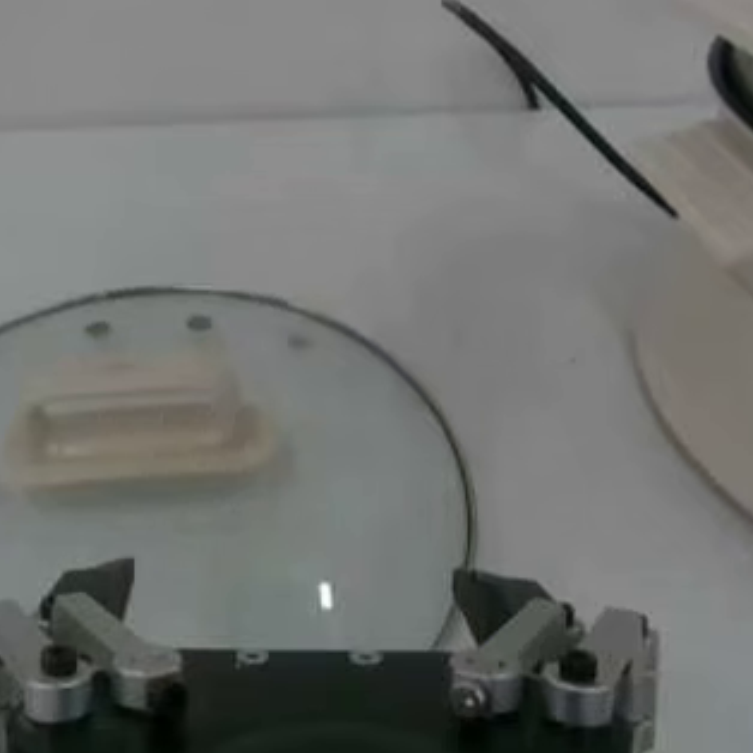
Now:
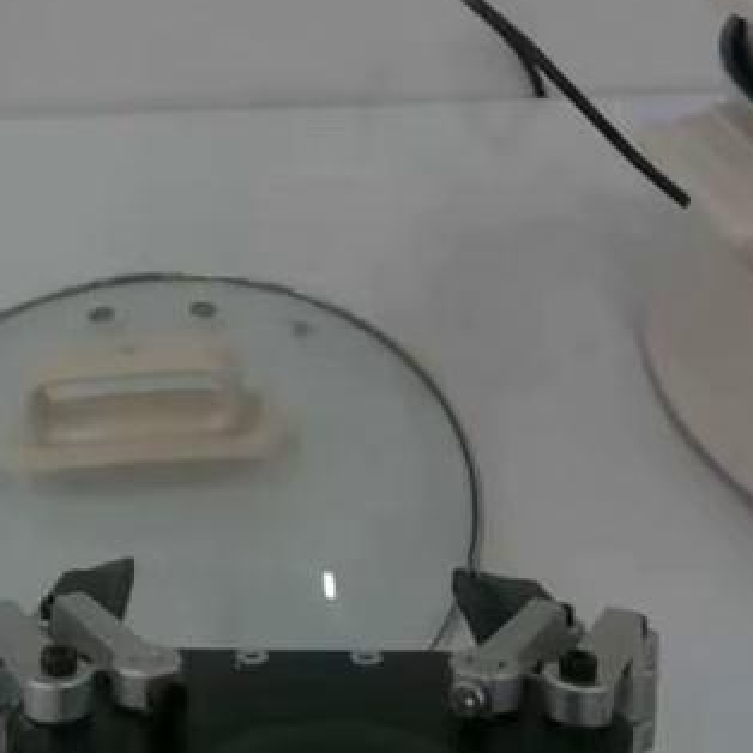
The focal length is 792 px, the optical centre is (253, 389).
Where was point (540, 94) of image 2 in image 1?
[534, 107]
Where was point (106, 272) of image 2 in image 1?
[103, 286]
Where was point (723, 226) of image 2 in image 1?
[710, 243]
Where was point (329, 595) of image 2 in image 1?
[326, 605]
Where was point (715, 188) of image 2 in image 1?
[702, 205]
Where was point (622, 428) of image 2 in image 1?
[615, 440]
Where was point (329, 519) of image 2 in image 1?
[325, 532]
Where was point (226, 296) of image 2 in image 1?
[222, 309]
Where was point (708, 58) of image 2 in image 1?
[696, 74]
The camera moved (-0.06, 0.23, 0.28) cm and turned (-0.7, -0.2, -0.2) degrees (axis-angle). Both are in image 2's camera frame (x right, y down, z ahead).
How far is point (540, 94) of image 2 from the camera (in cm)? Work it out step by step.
Match in image 1: (534, 107)
Lens distortion: small
Without the rotation = (534, 107) rotated by (0.7, 0.2, 0.2) degrees = (539, 97)
Shift in y = 97 - 94 = 3 px, too small to triangulate
Depth ~ 62.8 cm
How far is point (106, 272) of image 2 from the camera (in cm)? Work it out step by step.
Match in image 1: (103, 286)
Lens distortion: small
Without the rotation = (103, 286) rotated by (0.7, 0.2, 0.2) degrees = (106, 276)
Shift in y = 276 - 272 = 4 px, too small to triangulate
Depth ~ 46.3 cm
